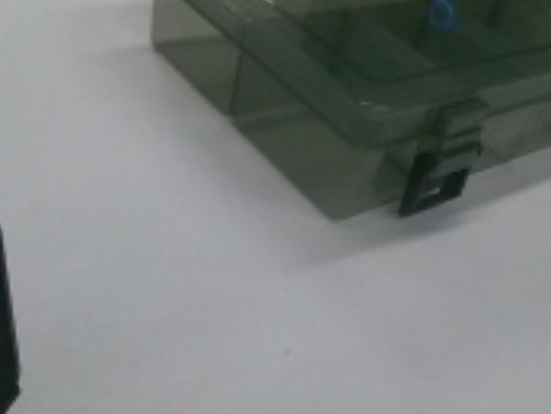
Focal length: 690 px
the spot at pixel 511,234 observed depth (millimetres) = 249
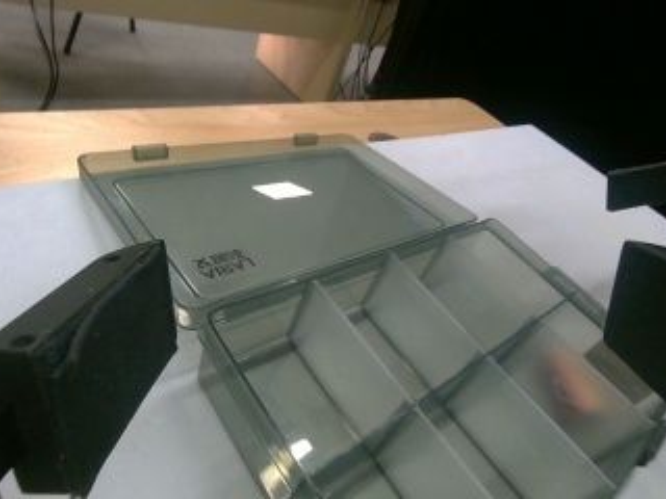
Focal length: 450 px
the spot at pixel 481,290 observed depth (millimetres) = 238
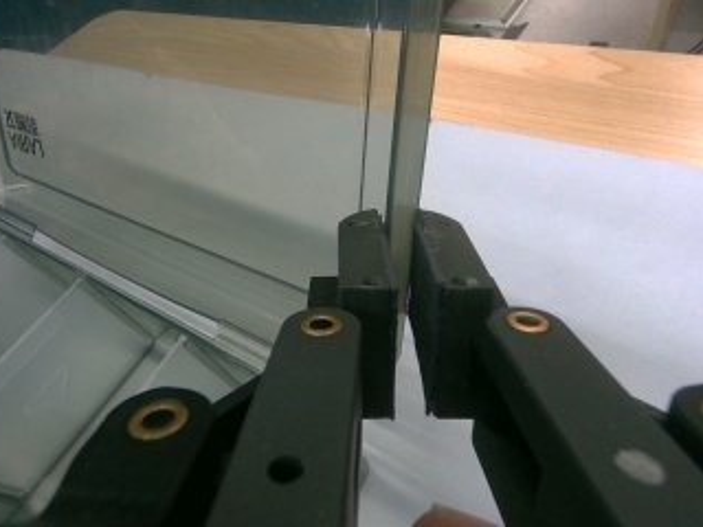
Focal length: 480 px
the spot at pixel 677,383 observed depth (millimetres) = 126
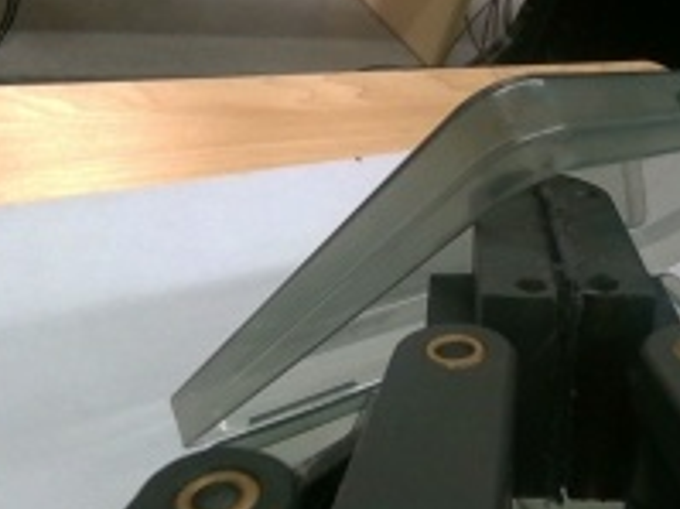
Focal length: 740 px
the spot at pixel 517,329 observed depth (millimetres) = 78
